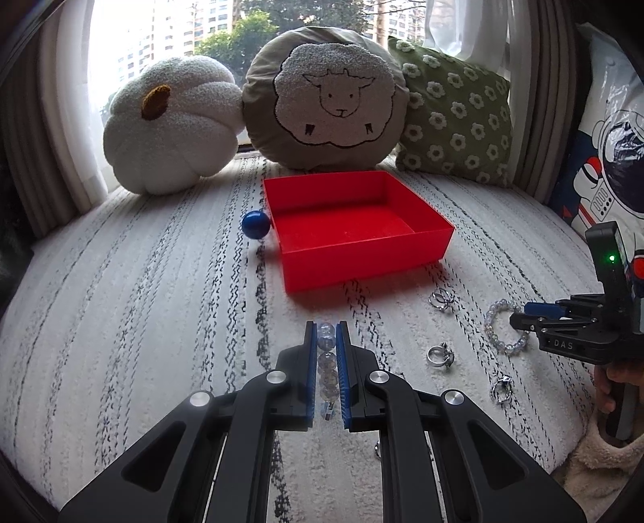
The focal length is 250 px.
the white pumpkin cushion near (175, 122)/the green flowered cushion near (457, 131) closer to camera:
white pumpkin cushion
gripper opening for the blue ball near (256, 224) (centimeters):
3.3
more distant of the red tray near (341, 225) / the blue ball near (256, 224):
red tray
distance from the green flowered cushion near (457, 131) to the white pumpkin cushion near (175, 122) (centimeters):
60.8
